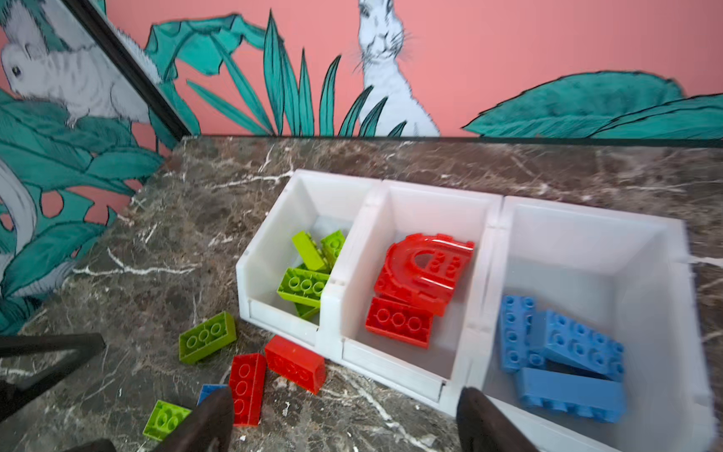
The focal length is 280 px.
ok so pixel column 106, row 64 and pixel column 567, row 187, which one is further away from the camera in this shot pixel column 106, row 64
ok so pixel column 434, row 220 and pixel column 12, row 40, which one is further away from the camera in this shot pixel column 12, row 40
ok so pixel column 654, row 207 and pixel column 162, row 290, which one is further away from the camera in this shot pixel column 162, row 290
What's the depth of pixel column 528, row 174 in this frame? roughly 383 mm
